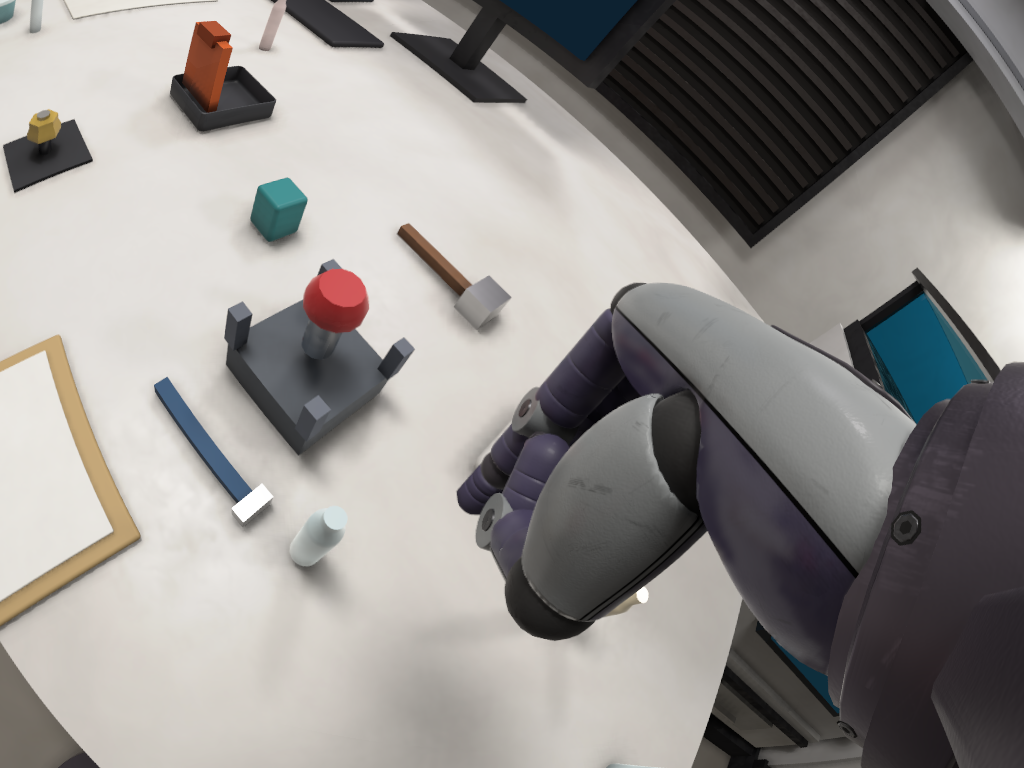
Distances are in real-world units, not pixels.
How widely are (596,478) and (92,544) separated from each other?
1.317ft

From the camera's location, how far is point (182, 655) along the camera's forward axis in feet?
0.85

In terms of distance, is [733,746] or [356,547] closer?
[356,547]

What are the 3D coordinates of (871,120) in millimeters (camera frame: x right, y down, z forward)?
(1739, -1274, 1526)

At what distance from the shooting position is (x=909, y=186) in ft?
5.39

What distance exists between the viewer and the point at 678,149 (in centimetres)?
216.4

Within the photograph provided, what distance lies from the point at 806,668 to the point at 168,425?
1.49 m

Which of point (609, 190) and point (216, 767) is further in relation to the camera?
point (609, 190)

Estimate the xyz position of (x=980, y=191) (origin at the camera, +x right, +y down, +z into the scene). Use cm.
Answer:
(244.7, -100.5, 139.7)

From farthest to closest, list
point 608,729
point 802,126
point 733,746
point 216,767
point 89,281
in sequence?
point 802,126 > point 733,746 > point 608,729 > point 89,281 > point 216,767

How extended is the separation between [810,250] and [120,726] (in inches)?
114.51

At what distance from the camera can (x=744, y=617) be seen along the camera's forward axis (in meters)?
1.06

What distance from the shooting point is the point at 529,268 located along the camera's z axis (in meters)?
0.78

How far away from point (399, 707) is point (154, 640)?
0.22 meters

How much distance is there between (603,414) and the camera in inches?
6.61

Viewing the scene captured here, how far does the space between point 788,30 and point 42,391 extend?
9.036 feet

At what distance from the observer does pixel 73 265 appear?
332mm

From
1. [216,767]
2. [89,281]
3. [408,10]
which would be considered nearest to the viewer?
[216,767]

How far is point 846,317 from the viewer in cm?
217.7

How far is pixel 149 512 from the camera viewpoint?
299 millimetres

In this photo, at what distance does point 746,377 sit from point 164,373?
0.47m

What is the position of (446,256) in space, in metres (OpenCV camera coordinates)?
(-0.097, -0.189, 0.671)

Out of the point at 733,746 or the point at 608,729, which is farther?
the point at 733,746
